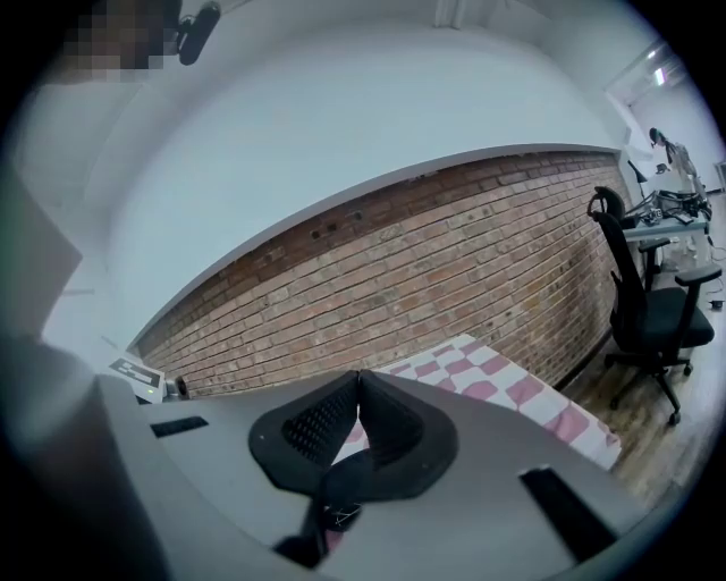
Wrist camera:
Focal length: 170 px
Prompt: Pixel (218, 328) nearer to the lens than pixel (504, 246)?
Response: no

Prompt: How far do you reckon pixel (401, 212) is from pixel (218, 328)?
Response: Close to 1066 millimeters.

Prompt: Is the separation between pixel (204, 283) and the camera under 400 millimeters?
Response: no

Prompt: does pixel (432, 303) sit further than 1000 millimeters away from the lens
Response: no

Prompt: If you stretched a string from pixel (506, 323) straight to pixel (301, 271), how long would it be?
Response: It comes to 931 millimeters.

Prompt: What's the depth to pixel (506, 323)?
Response: Roughly 632 millimeters.

Prompt: In three-dimensional space, how far apart are pixel (432, 303) and pixel (204, 283)?
Response: Best guess: 1148 millimeters.

Prompt: How far away from the viewer does pixel (301, 271) sit?
Response: About 691 millimeters from the camera.

